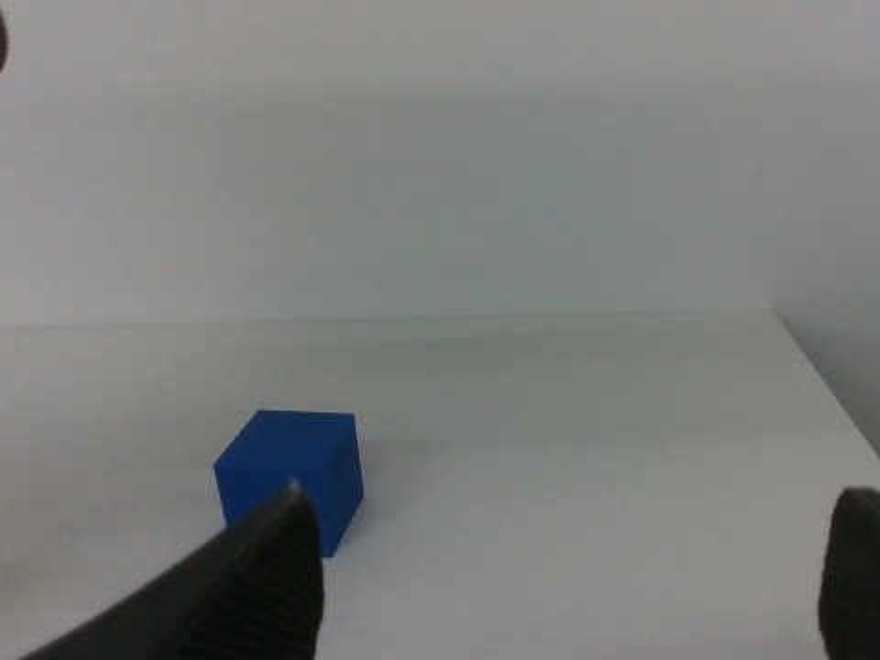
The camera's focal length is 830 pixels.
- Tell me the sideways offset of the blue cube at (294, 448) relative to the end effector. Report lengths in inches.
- left 4.7 in
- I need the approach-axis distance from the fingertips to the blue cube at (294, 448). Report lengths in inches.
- 9.8 in
